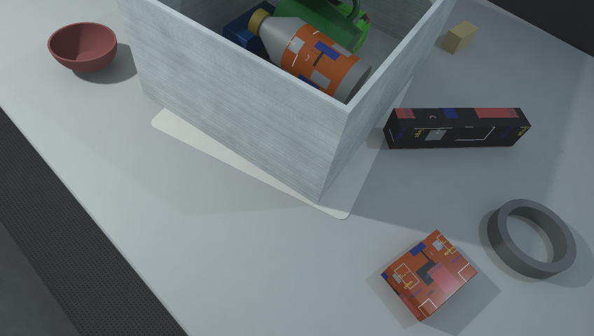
between the spot at pixel column 279, row 56 and the box at pixel column 454, row 127 which is further from camera
Tell me briefly. the box at pixel column 454, row 127
Tell me the distance from the camera to the bottle at pixel column 310, row 55. Answer in a sentence. I'd say 40.2 cm.
Is distance camera to the spot at pixel column 251, row 43 smaller than 20 cm? No.
how far the spot at pixel column 457, row 287 from the box at pixel column 454, row 127
Answer in a sentence. I'd say 22.1 cm.
distance from camera to the bowl at pixel column 83, row 46? Tell me briefly. 56.3 cm from the camera.
